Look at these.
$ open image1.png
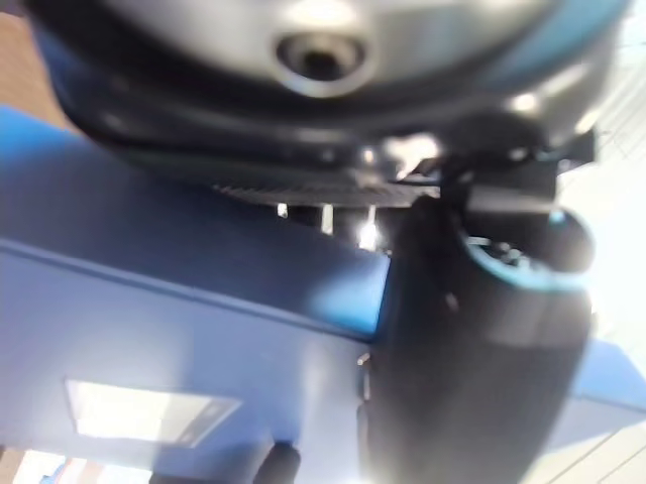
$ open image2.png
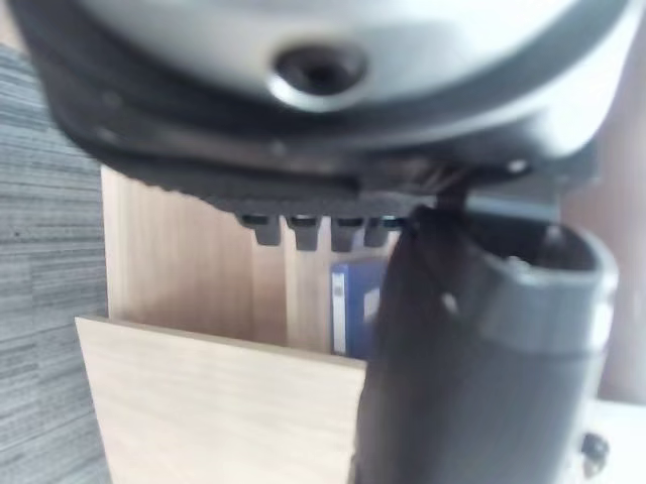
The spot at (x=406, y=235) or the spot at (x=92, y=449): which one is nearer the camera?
It looks like the spot at (x=406, y=235) is nearer.
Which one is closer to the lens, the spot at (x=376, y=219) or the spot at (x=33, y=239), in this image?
It's the spot at (x=376, y=219).
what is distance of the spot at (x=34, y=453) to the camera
Approximately 19.8 in.
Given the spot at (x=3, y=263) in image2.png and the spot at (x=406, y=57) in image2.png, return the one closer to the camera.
The spot at (x=406, y=57) in image2.png, it seems.
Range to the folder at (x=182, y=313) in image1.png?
Roughly 2.8 in from the viewpoint.
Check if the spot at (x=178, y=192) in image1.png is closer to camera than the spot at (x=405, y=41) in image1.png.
no
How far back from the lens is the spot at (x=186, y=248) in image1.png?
About 2.9 in from the camera.
